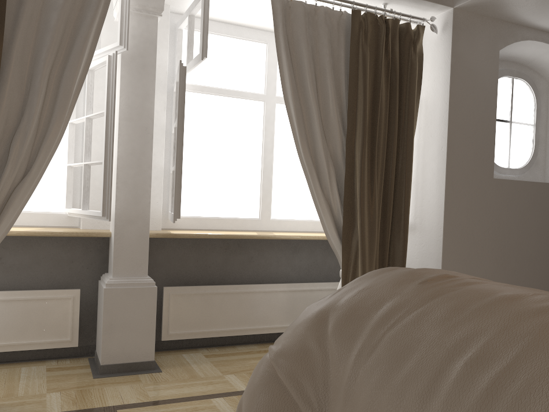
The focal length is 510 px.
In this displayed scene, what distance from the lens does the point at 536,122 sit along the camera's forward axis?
153 inches

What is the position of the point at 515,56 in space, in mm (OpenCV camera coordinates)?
(1754, -1090, 3741)

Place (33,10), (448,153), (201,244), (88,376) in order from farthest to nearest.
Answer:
1. (201,244)
2. (448,153)
3. (88,376)
4. (33,10)

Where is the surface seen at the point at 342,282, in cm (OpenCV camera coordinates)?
(41, 46, 311)

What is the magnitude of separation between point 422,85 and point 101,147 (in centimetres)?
217

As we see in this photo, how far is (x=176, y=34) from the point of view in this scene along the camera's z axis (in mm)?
3520

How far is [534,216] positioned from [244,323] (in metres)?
2.16

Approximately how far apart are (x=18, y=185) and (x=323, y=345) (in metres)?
2.08

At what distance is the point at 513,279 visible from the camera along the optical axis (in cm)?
352

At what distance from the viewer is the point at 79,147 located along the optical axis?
331cm

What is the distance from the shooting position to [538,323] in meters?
0.61

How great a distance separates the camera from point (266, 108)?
3.84 metres

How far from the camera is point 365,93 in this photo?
10.0 feet

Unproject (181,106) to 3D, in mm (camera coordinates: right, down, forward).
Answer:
(-525, -559, 2898)

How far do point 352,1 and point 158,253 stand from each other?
2000mm

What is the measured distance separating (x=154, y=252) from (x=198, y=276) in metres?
0.34

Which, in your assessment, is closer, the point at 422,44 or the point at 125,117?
the point at 125,117

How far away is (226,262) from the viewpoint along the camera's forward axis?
3.62 metres

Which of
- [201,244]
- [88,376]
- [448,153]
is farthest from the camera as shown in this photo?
[201,244]

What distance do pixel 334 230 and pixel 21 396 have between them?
1900 millimetres

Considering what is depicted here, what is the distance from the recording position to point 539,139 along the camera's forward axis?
154 inches

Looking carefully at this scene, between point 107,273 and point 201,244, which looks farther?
point 201,244

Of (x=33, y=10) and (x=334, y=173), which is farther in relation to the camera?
(x=334, y=173)
